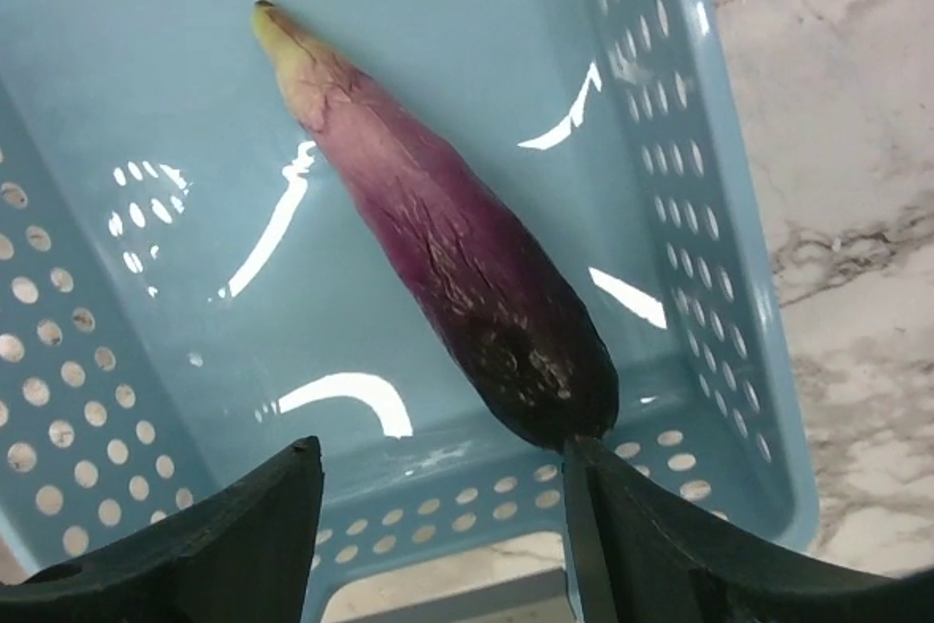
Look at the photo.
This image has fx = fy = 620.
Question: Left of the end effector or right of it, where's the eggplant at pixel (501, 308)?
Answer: Right.

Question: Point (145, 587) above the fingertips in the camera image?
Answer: No.

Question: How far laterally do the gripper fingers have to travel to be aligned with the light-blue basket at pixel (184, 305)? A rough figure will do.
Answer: Left 100 mm.

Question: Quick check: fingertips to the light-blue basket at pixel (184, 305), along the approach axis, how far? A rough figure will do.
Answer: 88 mm.

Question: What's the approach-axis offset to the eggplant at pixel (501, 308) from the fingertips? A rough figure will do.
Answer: 51 mm.

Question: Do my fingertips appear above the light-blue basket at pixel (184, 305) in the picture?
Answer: No.

